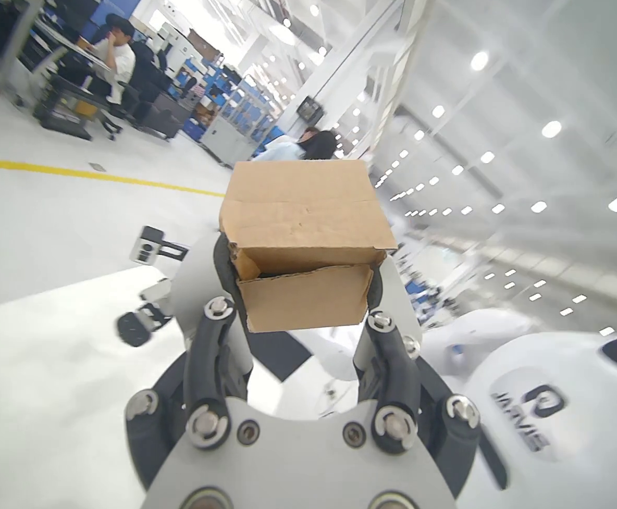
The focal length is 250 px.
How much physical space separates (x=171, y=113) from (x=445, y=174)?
25.263ft

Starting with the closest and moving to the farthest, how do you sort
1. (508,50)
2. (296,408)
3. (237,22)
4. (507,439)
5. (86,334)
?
(507,439)
(86,334)
(296,408)
(508,50)
(237,22)

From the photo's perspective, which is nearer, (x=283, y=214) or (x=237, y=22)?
(x=283, y=214)

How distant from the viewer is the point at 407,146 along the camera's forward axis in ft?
26.58

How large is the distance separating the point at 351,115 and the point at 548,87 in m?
4.87

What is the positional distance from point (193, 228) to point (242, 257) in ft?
9.41

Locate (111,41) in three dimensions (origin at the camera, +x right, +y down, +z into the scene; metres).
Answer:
(-1.962, -2.129, 2.256)

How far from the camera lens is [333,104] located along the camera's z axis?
254.37 inches

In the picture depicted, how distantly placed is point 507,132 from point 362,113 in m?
3.92

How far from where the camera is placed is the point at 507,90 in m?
5.43

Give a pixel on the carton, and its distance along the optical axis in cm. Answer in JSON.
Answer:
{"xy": [304, 225], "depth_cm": 11.4}

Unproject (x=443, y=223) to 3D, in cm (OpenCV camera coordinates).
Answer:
(459.6, -104.8, 856.2)

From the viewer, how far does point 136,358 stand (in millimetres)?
531

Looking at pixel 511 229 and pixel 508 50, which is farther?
pixel 511 229

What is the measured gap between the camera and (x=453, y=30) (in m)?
5.37

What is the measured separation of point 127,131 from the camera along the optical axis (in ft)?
11.19

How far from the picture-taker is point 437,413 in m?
0.07

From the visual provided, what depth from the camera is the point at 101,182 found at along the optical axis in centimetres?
207.3
